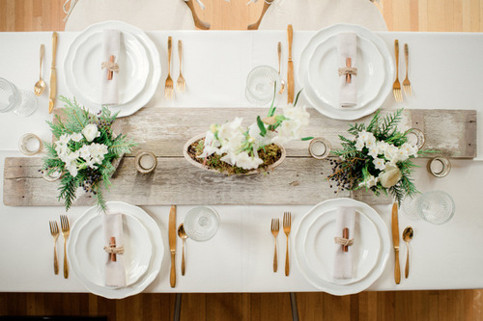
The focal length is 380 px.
Measured across, the stacked white plate at <128, 62> comes to 0.29 m.
The estimate for the length of the weathered wood plank at <197, 120> is 1.26 m.
The depth of the gold knife at <53, 75> is 1.13 m.
Side to side, the width of the white dinner plate at <316, 271> is about 0.28 m.
The true length of the gold knife at <53, 75>, not its pixel size, is 0.25 m.
The stacked white plate at <128, 62> lies at a distance from the weathered wood plank at <197, 120> of about 0.27 m.
